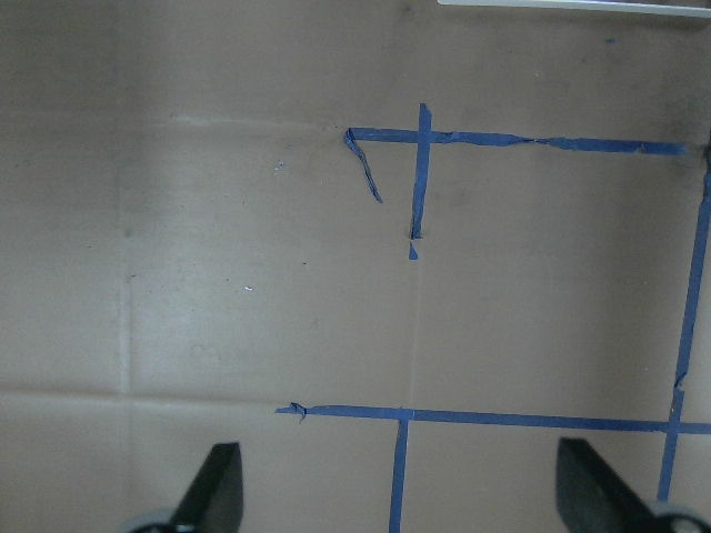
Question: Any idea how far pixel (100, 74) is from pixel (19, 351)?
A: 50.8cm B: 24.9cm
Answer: B

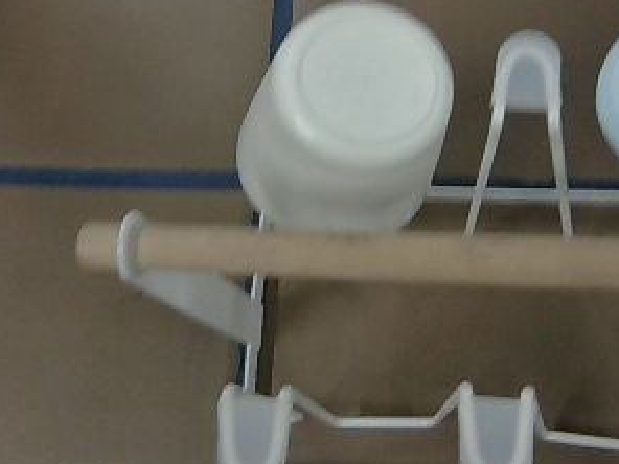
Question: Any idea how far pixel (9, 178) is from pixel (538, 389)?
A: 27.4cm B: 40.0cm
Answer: A

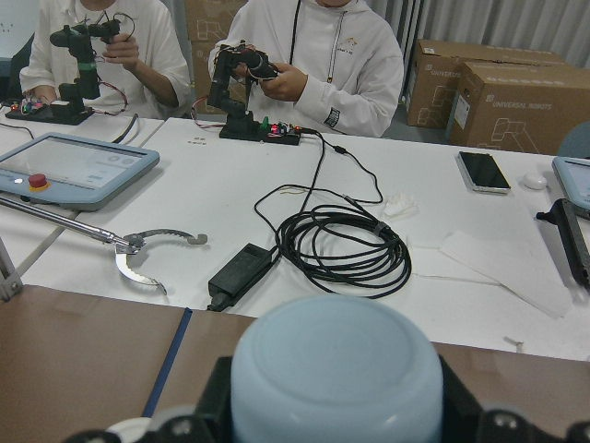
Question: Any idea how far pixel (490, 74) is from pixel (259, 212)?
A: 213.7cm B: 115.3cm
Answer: A

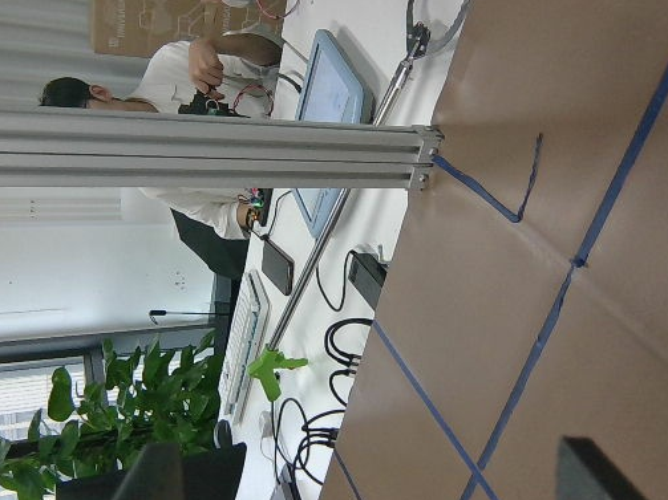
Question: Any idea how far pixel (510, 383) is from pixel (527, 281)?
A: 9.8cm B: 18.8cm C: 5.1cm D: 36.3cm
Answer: A

